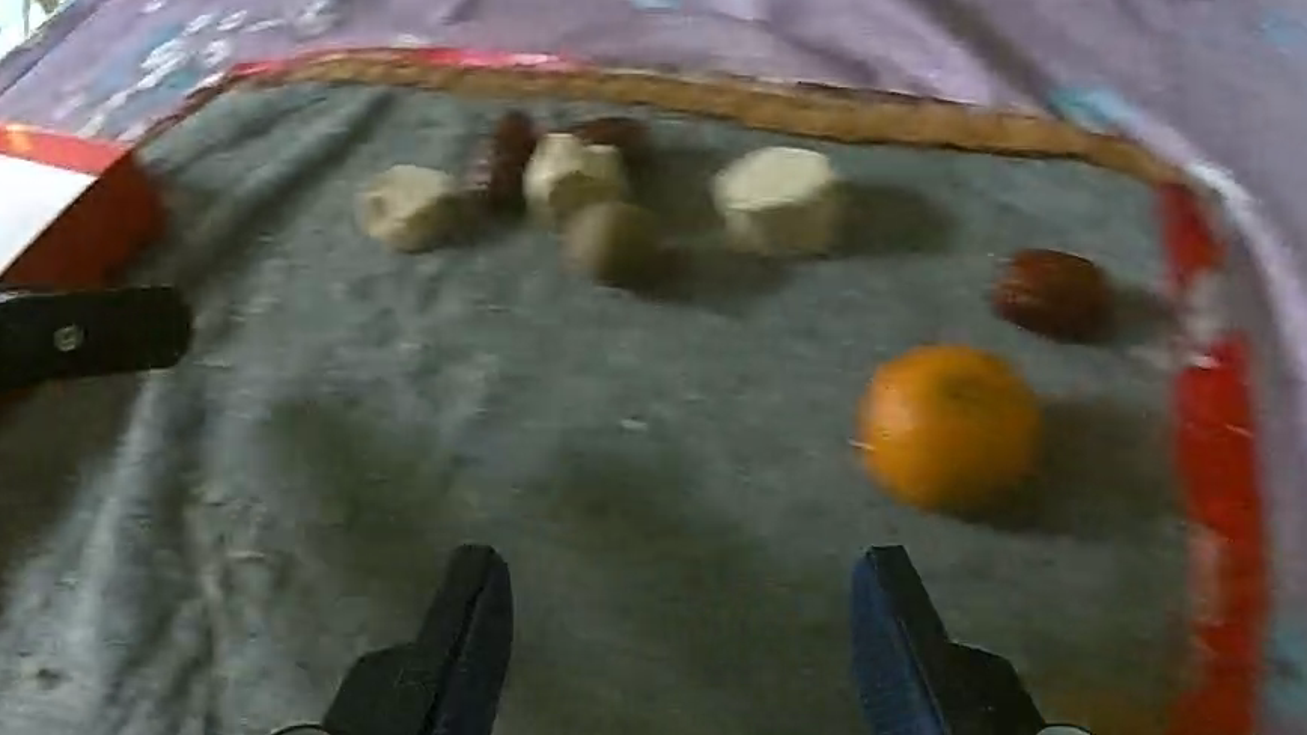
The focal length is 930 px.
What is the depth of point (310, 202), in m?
0.290
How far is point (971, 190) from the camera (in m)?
0.234
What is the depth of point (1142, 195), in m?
0.212
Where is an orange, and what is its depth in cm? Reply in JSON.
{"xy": [944, 420], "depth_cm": 16.5}
